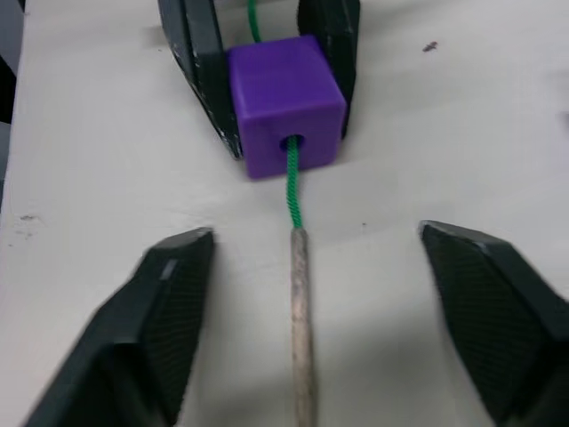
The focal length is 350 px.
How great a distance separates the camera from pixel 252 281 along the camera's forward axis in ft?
0.32

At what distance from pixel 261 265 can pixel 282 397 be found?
3.4cm

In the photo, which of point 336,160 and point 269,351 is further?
point 336,160

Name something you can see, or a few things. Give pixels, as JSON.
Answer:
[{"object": "long thin green lace", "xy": [290, 182]}]

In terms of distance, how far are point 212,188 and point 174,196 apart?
1.3 cm

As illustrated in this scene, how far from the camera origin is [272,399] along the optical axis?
0.09 m

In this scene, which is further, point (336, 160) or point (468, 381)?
point (336, 160)

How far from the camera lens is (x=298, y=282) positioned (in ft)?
0.32

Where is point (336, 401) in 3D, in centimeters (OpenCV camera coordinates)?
(1.3, 4.6, 8.4)

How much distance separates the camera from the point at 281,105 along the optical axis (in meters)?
0.09

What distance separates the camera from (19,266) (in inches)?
4.15

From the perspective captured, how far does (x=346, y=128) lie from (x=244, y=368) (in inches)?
3.16

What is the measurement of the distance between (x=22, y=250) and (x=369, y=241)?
0.11m

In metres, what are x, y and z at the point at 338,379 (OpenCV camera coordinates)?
(0.013, 0.042, 0.086)

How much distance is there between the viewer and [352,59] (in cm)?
10.5

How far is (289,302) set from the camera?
0.313ft

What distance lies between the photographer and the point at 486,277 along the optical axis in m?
0.07
